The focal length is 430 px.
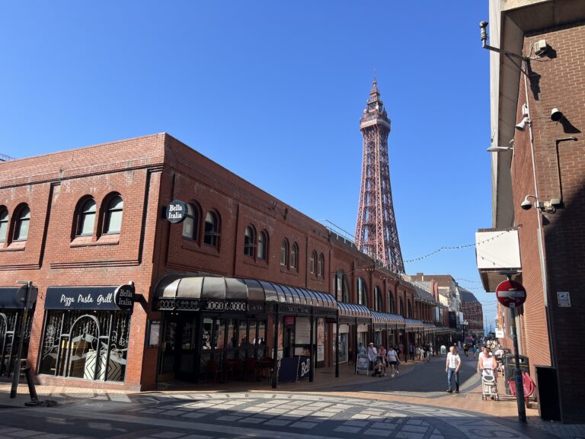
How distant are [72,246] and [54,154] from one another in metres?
4.22

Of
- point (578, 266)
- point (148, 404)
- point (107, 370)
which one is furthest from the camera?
point (107, 370)

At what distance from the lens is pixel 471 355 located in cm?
4944

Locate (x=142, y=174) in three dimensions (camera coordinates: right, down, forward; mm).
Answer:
(-5016, -1519, 14398)

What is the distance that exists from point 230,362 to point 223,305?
10.4 feet

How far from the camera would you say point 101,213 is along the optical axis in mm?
14891

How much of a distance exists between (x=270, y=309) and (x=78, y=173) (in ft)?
27.9

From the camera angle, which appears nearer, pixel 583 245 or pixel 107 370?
pixel 583 245

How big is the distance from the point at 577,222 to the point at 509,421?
14.5 feet

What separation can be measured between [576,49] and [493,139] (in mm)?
6020

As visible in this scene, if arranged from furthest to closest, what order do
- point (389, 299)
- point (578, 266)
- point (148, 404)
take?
1. point (389, 299)
2. point (148, 404)
3. point (578, 266)

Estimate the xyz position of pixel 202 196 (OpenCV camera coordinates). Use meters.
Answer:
(-3.37, -0.87, 16.05)

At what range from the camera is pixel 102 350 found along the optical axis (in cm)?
1366

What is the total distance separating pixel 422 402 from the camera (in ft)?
40.6

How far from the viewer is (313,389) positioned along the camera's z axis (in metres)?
14.4

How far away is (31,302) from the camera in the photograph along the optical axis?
12469 millimetres

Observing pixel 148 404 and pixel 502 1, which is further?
pixel 148 404

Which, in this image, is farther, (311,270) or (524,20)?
(311,270)

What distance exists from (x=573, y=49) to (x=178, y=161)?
11570 millimetres

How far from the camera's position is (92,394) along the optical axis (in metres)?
12.4

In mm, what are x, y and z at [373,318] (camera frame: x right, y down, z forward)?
(5089, 6236, 26953)

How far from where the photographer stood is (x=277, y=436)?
775 cm

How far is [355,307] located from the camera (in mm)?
24469
